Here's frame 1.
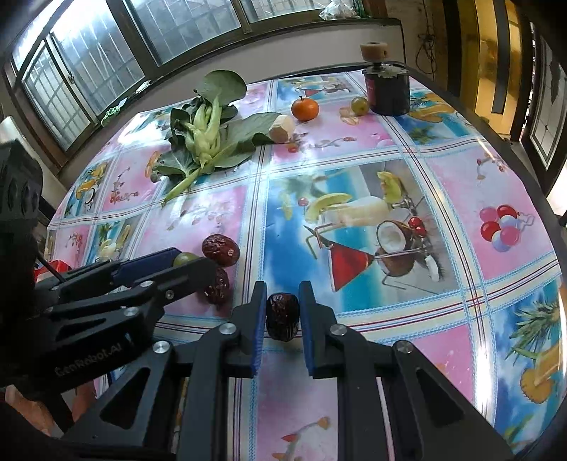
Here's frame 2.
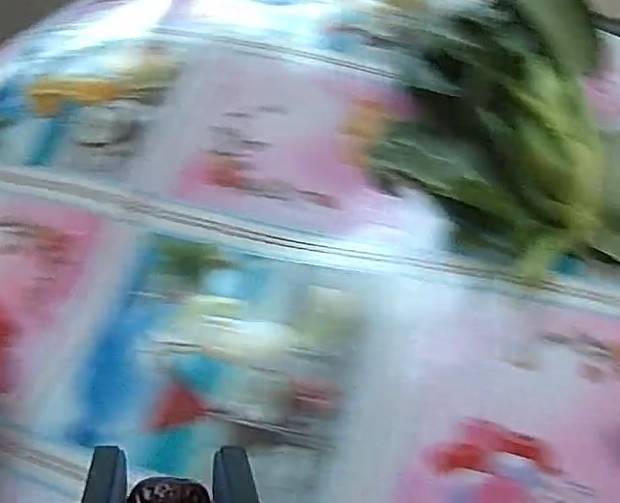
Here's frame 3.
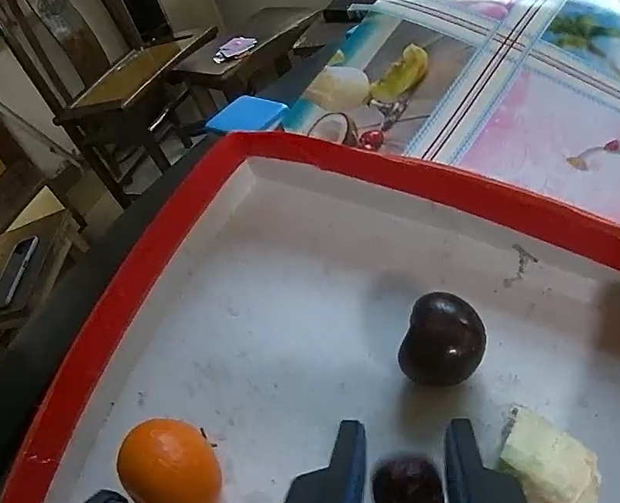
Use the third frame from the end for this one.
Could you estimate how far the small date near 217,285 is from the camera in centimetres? roughly 13.0 centimeters
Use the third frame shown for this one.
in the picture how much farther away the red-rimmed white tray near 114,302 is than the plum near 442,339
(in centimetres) roughly 4.3 centimeters
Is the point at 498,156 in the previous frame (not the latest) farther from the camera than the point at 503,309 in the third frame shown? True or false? true
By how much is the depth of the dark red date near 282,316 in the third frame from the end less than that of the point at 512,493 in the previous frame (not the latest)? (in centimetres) 8.7 centimeters
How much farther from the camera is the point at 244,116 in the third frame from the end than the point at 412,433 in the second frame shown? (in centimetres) 7.3 centimeters
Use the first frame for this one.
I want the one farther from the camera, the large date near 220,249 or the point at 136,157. the point at 136,157
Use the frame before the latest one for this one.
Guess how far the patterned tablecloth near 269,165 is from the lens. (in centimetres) roughly 31.3 centimeters
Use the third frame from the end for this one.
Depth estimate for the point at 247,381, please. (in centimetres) roughly 10.2 centimeters
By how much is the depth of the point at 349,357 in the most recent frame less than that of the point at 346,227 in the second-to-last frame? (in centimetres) 14.2 centimeters
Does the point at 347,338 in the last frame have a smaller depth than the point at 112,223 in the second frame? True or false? true
